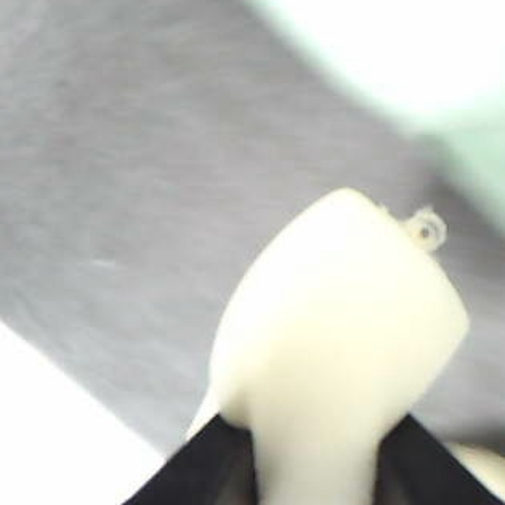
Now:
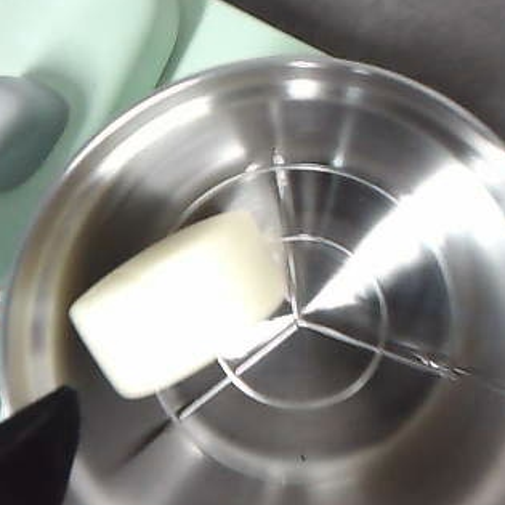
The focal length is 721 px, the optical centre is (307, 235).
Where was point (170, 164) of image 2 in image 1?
out of view
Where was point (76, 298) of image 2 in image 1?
out of view
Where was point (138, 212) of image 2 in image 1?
out of view
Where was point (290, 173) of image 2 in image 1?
out of view
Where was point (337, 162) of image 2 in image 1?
out of view
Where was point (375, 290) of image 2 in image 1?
out of view
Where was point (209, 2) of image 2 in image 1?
out of view
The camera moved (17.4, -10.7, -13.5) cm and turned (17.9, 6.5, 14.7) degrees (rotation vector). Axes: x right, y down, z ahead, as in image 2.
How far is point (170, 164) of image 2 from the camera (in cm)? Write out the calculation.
Match in image 1: out of view, so can't triangulate
Estimated depth: about 21.6 cm
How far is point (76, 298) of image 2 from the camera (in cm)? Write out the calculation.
Match in image 1: out of view, so can't triangulate
Estimated depth: about 21.2 cm
